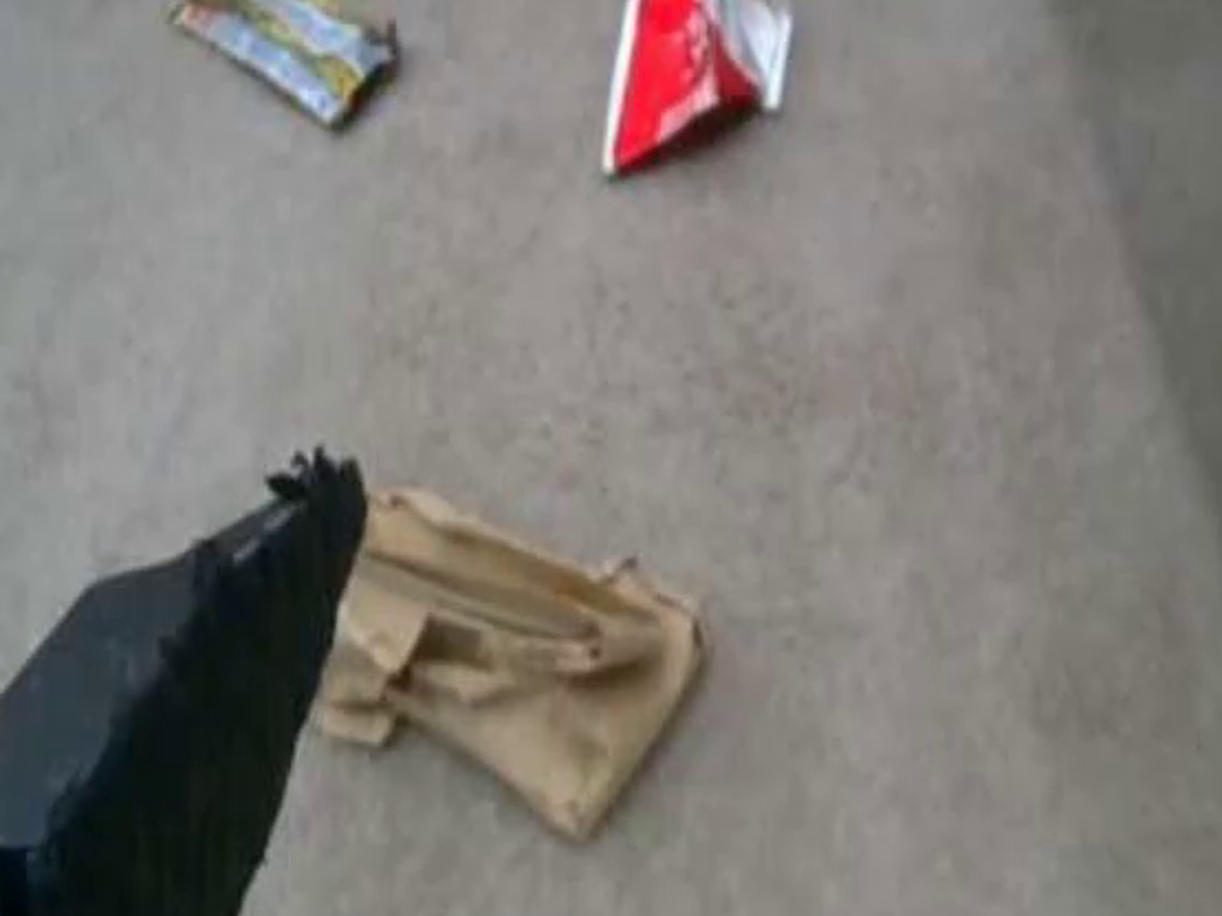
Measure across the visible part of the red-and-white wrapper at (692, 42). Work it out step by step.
Actual size ~ 9.9 cm
Edge pixels: (622, 31), (787, 57)
Size in pixels = sqrt((787 - 622)**2 + (57 - 31)**2) = 167 px
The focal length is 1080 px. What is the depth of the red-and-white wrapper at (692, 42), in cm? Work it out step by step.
Depth = focal length * actual size / size in pixels = 1080 * 9.9 / 167 = 64.0 cm
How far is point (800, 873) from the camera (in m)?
0.372
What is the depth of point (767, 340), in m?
0.510
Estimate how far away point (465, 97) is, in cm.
64.8
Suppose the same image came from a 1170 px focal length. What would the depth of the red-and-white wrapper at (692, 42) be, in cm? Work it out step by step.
Depth = focal length * actual size / size in pixels = 1170 * 9.9 / 167 = 69.4 cm
